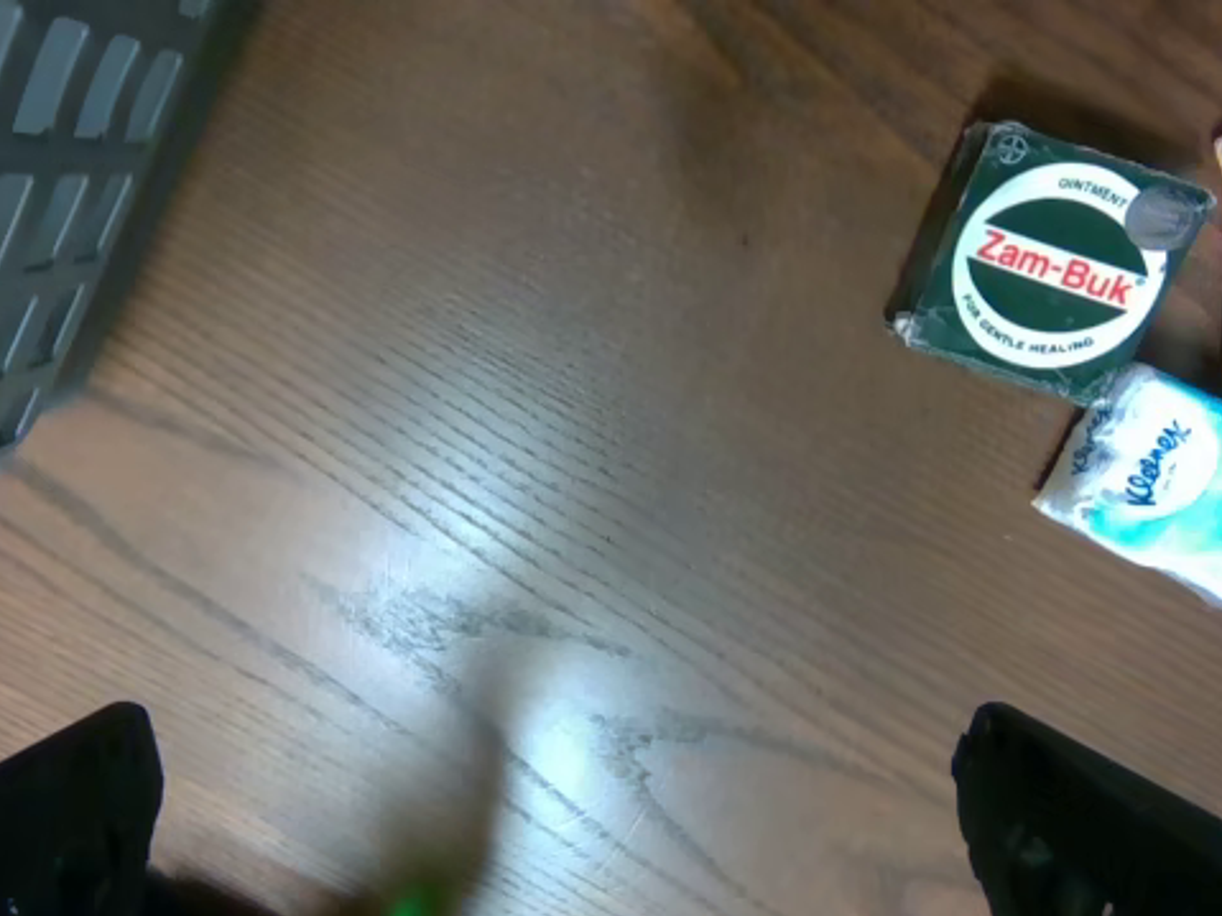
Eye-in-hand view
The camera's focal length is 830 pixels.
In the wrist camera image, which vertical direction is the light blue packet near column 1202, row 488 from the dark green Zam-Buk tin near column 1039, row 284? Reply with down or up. down
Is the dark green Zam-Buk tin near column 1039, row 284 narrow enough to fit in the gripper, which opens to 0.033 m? nope
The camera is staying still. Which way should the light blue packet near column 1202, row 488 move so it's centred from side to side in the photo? left
